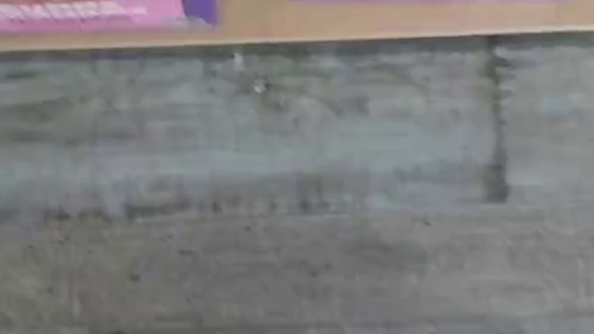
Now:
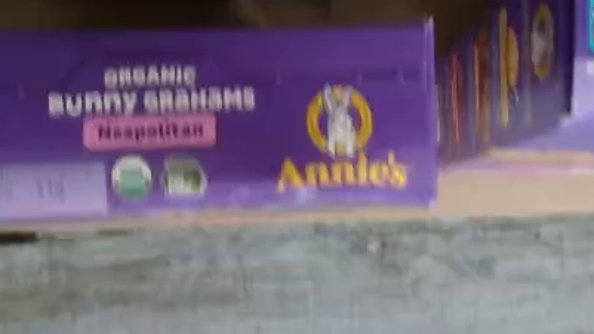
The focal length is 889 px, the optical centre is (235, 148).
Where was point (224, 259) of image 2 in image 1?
[121, 99]
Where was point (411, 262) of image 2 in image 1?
[292, 101]
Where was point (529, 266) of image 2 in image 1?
[400, 103]
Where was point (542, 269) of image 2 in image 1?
[412, 106]
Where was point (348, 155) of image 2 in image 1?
out of view
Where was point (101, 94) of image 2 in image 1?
out of view
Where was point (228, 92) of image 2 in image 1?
out of view
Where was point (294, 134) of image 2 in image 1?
out of view
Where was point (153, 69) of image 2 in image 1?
out of view
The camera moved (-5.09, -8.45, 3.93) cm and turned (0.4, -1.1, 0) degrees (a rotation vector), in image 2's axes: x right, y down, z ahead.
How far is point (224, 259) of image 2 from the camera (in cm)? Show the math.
In image 1: (121, 99)
Lens distortion: small
Corrected for the turn = (121, 99) rotated by (-0.4, 1.1, 0) degrees = (138, 105)
Shift in y = 105 - 259 = -154 px
Pixels from centre = 105 - 148 = -43 px
Depth = (focal length * move down - pixels from centre * move ahead) / shift = (889 * (-8.45) - (-43) * 3.93) / (-154) = (-7512.05 - (-168.99)) / (-154) = -7343.06 / (-154) = 47.7 cm
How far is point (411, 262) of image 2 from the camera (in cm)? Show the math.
In image 1: (292, 101)
Lens distortion: small
Corrected for the turn = (292, 101) rotated by (-0.4, 1.1, 0) degrees = (309, 107)
Shift in y = 107 - 262 = -155 px
Pixels from centre = 107 - 148 = -41 px
Depth = (focal length * move down - pixels from centre * move ahead) / shift = (889 * (-8.45) - (-41) * 3.93) / (-155) = (-7512.05 - (-161.13)) / (-155) = -7350.92 / (-155) = 47.4 cm
